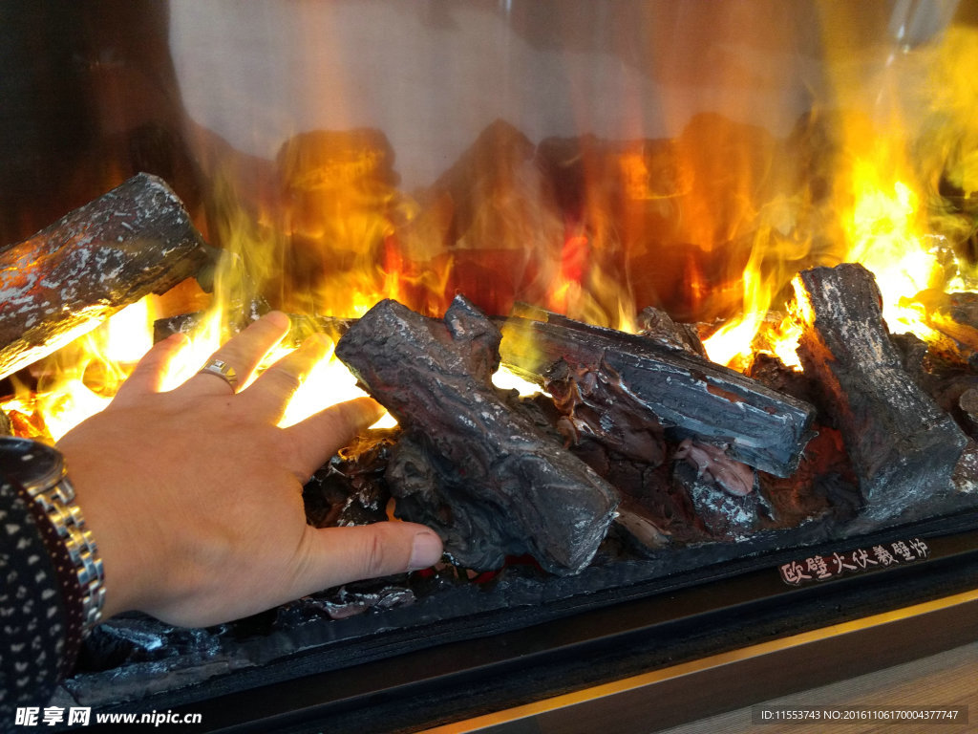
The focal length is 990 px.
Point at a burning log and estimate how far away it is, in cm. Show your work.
Pixel: (663, 390)
Endpoints: (504, 331), (807, 440)
Size in pixels = √((807 - 504)² + (440 - 331)²) = 322 px
True size ≈ 14.5 cm
Depth = focal length × true size / size in pixels = 990 × 14.5 / 322 = 44.6 cm
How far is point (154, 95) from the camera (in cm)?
46.2
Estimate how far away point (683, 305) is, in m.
0.58
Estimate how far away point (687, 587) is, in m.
0.45
